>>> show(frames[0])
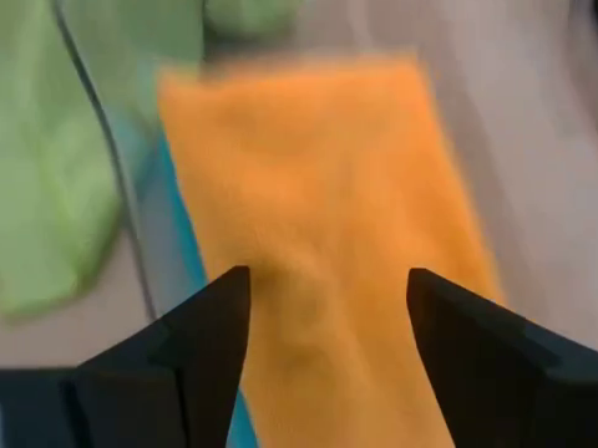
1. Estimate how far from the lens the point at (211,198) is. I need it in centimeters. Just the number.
11.2
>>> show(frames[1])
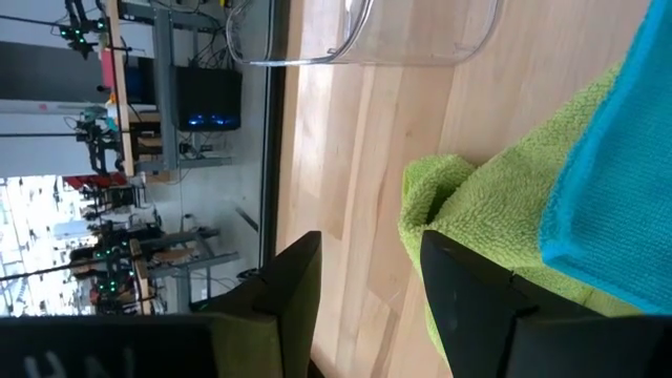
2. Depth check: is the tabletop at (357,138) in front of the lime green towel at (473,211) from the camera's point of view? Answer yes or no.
No
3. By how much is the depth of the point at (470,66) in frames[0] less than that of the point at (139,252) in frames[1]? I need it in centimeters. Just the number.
293.2
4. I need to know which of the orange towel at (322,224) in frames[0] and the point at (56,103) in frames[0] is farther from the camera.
point at (56,103) in frames[0]
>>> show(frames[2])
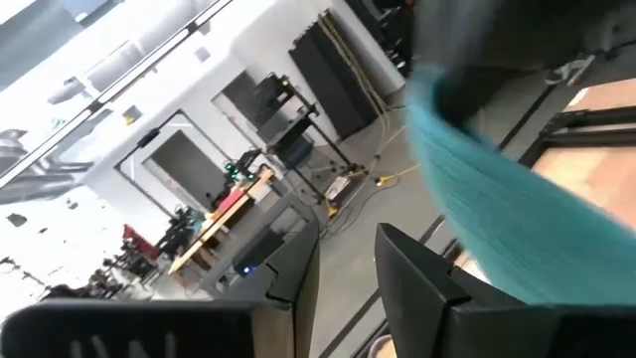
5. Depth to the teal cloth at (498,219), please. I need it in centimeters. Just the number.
10.4
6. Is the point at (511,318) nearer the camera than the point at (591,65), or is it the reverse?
point at (511,318)
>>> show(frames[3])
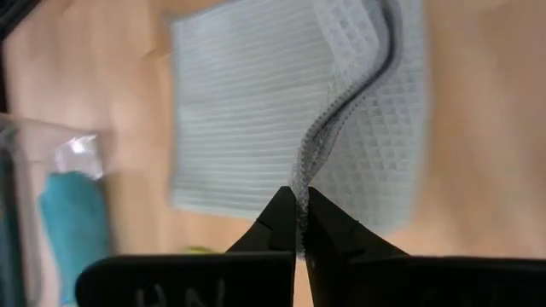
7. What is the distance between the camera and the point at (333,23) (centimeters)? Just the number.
21.3
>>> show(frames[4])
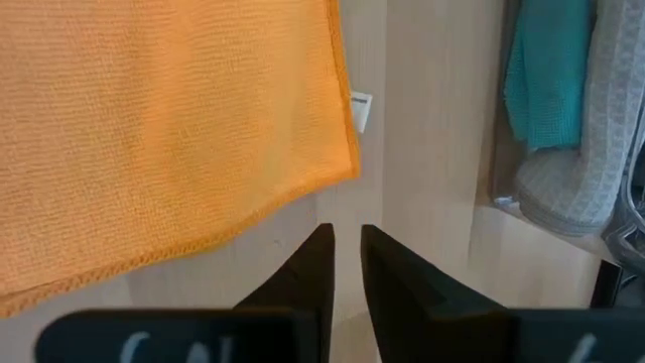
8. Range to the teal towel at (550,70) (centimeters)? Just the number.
20.1
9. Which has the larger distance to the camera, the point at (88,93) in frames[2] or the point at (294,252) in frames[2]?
point at (88,93) in frames[2]
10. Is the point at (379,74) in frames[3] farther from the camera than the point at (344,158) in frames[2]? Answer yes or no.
No
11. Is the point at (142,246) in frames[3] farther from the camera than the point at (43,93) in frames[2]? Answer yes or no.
No
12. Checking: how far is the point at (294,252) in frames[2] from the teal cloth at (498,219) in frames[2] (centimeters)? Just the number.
6.9
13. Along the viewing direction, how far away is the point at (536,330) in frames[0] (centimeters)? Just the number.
7.5
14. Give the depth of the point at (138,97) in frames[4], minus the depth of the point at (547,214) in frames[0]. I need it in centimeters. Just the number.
-9.6
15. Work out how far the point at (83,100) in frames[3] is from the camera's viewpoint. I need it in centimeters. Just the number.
38.6
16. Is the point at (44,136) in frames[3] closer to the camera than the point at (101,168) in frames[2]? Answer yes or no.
Yes
